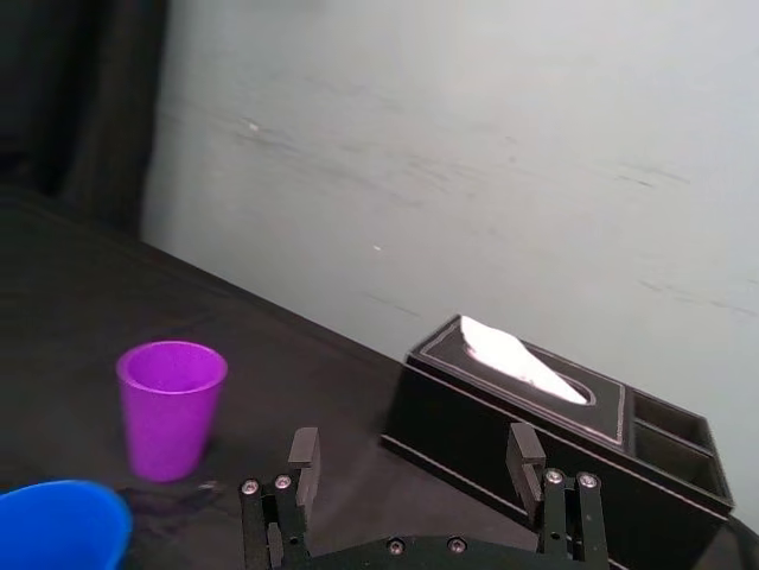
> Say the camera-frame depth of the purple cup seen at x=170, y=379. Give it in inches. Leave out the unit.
13.5
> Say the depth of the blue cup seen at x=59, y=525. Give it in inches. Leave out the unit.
8.3
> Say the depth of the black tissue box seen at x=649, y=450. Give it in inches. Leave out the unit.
14.6
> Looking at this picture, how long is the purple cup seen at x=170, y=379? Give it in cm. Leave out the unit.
9.6
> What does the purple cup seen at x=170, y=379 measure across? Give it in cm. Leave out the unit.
5.6
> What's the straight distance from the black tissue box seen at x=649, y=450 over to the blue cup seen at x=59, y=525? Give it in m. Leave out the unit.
0.394
